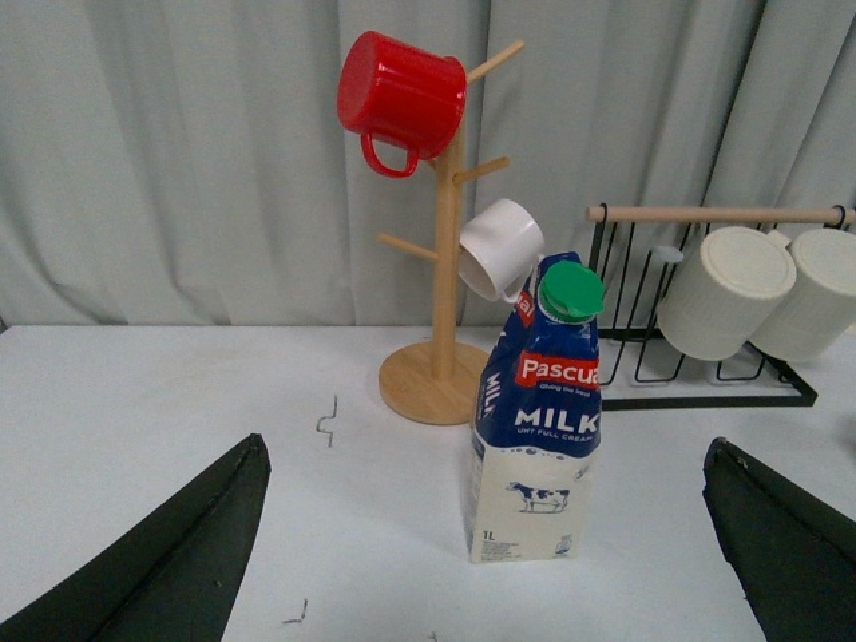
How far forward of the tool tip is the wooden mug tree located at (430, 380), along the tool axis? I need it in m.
Ignoring sideways offset, the wooden mug tree located at (430, 380) is ahead of the fingertips along the gripper's axis by 0.350 m.
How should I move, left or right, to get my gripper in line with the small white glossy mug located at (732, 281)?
In this image, the small white glossy mug located at (732, 281) sits on the gripper's right.
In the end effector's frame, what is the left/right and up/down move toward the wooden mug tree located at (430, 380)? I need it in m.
The sideways and vertical offset from the gripper's axis to the wooden mug tree located at (430, 380) is 0.006 m left and 0.235 m down.
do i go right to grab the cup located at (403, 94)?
nope
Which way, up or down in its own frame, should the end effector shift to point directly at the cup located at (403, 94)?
In the tool frame, pointing straight at the cup located at (403, 94) requires the gripper to move up.
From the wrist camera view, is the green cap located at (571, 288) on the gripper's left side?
nope
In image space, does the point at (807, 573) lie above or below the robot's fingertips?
In the photo, the point at (807, 573) is below the robot's fingertips.
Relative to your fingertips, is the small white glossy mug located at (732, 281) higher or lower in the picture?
In the picture, the small white glossy mug located at (732, 281) appears higher than the fingertips.
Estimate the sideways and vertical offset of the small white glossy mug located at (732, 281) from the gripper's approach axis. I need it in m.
The in-plane displacement from the gripper axis to the small white glossy mug located at (732, 281) amounts to 0.230 m right and 0.106 m down.
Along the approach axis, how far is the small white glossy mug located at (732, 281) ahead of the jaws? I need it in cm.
To be level with the small white glossy mug located at (732, 281), the gripper must still advance 30.0 cm.
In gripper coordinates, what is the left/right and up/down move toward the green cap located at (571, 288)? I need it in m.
In gripper coordinates, pointing the fingers straight at the green cap located at (571, 288) calls for a shift of 0.063 m right and 0.045 m down.
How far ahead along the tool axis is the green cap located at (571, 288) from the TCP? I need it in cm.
For the fingertips to be even with the green cap located at (571, 288), the arm must advance 16.2 cm.
